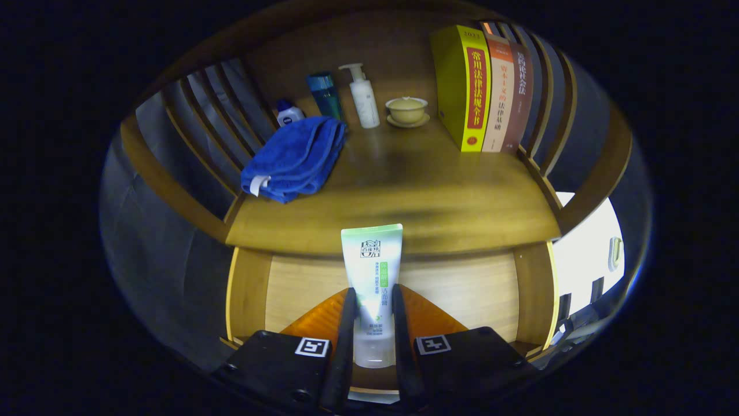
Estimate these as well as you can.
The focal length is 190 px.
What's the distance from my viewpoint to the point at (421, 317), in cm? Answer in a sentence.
In camera coordinates, the point at (421, 317) has a depth of 8.6 cm.
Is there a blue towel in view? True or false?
true
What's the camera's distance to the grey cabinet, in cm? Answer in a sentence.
There isn't a grey cabinet in this view.
